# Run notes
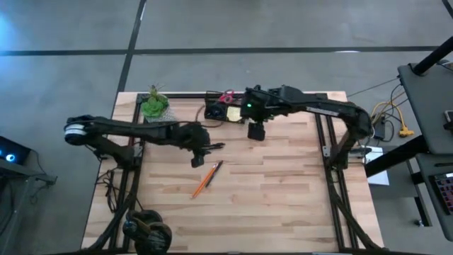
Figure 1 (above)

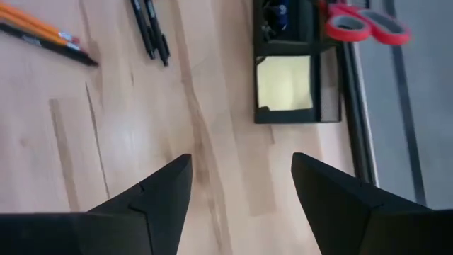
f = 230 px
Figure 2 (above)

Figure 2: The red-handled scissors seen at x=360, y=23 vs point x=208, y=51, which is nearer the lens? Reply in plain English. That would be the red-handled scissors seen at x=360, y=23.
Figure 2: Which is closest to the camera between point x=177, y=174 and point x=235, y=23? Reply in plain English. Point x=177, y=174 is nearer the lens.
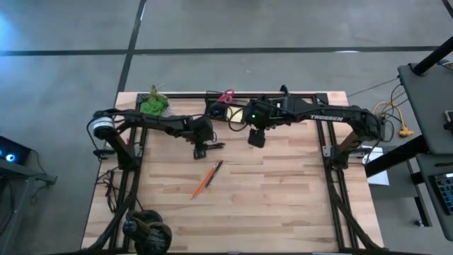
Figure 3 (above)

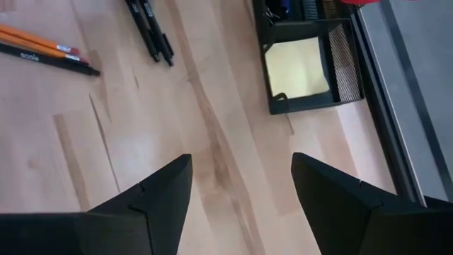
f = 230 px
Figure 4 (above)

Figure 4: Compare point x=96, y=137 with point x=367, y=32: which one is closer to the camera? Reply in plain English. Point x=96, y=137.
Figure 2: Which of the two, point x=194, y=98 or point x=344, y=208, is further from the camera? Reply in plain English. Point x=194, y=98.
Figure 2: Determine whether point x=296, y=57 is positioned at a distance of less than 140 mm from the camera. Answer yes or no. no
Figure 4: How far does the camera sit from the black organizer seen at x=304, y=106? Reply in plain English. 306 mm from the camera.
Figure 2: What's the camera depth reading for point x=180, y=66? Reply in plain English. Its depth is about 307 mm.
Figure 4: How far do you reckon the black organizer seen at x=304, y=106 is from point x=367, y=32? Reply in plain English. They're about 144 mm apart.
